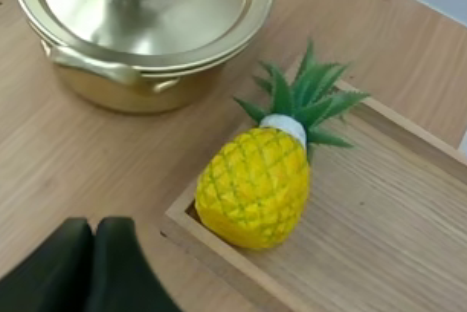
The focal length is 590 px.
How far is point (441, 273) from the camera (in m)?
0.35
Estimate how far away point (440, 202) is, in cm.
37.6
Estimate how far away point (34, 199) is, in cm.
36.2
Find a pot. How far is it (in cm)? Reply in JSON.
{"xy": [135, 52], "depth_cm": 34.6}
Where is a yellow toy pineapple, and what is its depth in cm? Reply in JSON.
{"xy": [254, 187], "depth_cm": 30.6}
